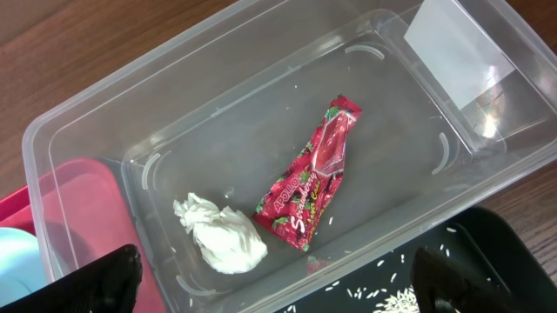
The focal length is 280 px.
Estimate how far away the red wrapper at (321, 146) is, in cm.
24.2
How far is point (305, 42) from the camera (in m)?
0.275
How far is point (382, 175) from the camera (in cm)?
25.1
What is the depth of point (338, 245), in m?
0.240
